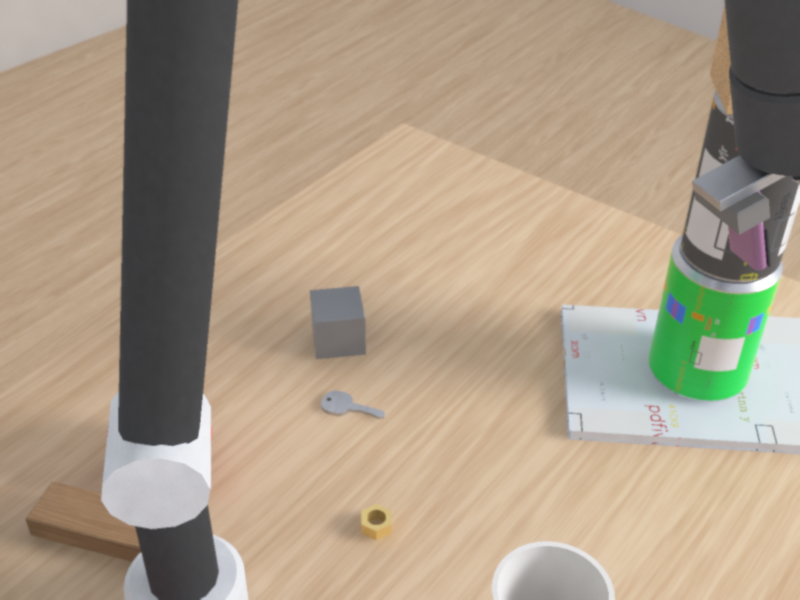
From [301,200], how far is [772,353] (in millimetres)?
432

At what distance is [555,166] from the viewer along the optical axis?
2.686 metres

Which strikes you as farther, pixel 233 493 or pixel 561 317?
pixel 561 317

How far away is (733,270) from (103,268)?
1.878 metres

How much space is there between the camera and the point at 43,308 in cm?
224.7

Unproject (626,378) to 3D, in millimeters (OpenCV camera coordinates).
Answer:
(168, 58, 789)

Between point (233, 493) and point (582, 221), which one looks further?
point (582, 221)

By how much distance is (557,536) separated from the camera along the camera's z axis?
69.0cm

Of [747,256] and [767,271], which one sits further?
[767,271]

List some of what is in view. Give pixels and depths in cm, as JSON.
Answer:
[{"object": "key", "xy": [346, 405], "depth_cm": 77.3}, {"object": "nut", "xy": [378, 515], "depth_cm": 69.6}]

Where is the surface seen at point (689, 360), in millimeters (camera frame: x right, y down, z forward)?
(204, 43, 748)

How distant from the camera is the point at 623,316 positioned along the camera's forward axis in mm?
843

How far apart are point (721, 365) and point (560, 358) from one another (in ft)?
0.415

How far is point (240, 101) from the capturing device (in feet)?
9.592

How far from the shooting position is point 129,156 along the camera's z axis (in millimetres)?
428

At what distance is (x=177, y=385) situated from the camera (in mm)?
499

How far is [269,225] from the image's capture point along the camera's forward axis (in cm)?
94.9

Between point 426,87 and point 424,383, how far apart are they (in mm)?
2294
